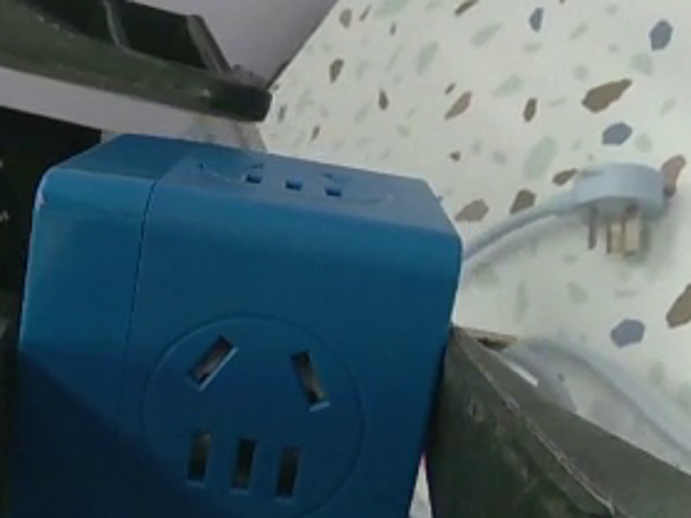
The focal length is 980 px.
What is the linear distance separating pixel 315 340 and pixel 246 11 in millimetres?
660

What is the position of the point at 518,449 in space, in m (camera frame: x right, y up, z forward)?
(0.017, -0.019, 0.100)

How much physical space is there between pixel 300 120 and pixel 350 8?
8.9 centimetres

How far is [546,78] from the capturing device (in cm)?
52.1

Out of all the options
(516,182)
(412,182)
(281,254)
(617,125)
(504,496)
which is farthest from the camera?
(516,182)

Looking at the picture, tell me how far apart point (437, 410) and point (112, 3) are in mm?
146

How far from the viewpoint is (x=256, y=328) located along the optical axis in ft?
0.431

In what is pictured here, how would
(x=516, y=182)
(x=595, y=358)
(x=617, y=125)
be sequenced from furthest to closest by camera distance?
(x=516, y=182)
(x=617, y=125)
(x=595, y=358)

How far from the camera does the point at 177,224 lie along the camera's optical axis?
12.8 cm

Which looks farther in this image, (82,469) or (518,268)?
(518,268)

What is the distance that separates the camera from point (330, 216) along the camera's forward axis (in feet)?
0.434

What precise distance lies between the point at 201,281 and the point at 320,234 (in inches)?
0.67

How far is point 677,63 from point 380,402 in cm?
37.1

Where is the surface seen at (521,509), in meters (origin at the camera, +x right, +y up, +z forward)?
(0.017, -0.025, 0.099)

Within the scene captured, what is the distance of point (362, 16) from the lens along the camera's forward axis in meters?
0.684

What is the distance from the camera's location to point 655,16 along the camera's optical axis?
480 millimetres

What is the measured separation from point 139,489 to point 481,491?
50 millimetres

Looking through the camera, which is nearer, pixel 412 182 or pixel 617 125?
pixel 412 182

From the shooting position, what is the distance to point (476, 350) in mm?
131

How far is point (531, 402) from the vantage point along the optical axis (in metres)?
0.111

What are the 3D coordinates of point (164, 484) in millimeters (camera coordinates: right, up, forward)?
(-26, -32, 136)

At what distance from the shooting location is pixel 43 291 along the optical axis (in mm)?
129

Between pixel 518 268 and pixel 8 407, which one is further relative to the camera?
pixel 518 268
